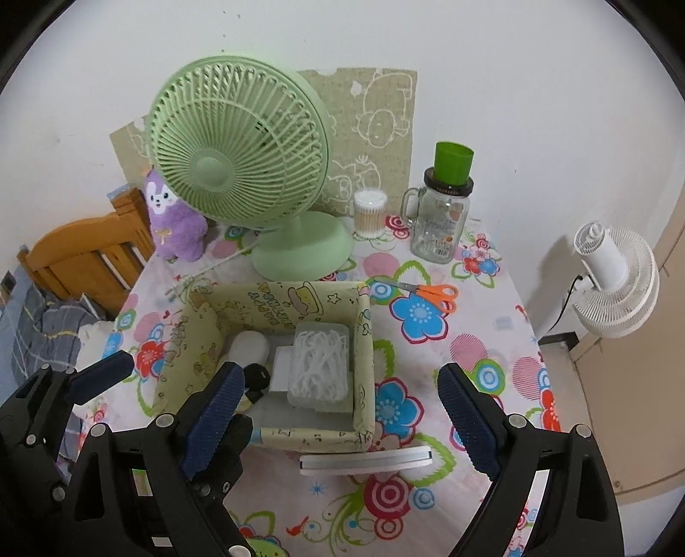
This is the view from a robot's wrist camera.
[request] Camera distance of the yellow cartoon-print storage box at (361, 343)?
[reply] Around 223 millimeters.
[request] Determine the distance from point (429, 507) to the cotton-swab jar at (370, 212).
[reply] Around 413 millimeters.
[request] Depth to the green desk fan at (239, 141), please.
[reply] Around 186 millimeters.
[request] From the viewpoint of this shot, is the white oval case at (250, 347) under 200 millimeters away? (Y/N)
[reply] N.
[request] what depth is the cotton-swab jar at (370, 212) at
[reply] Around 409 millimeters.
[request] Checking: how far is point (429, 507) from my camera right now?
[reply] Around 193 millimeters.
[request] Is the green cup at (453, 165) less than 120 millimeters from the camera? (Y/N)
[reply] N.
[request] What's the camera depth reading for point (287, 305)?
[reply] Around 281 millimeters.
